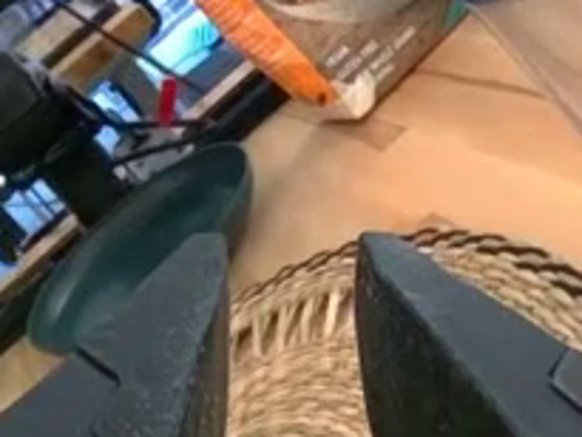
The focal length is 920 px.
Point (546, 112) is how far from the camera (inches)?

18.8 inches

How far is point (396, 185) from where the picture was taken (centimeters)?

52.0 centimeters

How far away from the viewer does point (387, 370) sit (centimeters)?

9.7 centimeters

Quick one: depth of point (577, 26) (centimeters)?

24.0 centimeters

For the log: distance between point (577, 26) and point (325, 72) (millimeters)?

371 millimeters

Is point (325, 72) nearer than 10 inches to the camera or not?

nope

